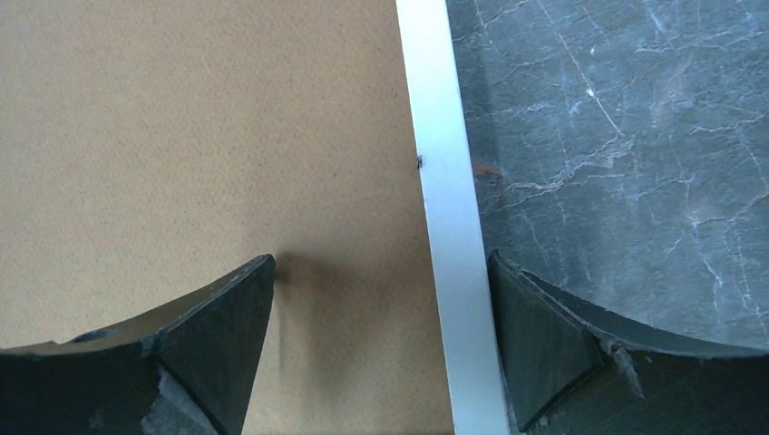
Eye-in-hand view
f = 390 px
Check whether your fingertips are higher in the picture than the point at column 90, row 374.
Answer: yes
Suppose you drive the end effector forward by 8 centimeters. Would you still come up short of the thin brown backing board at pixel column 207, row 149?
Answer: no
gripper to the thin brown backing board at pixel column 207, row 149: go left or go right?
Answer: left
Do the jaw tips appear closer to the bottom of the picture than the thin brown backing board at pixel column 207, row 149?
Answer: yes
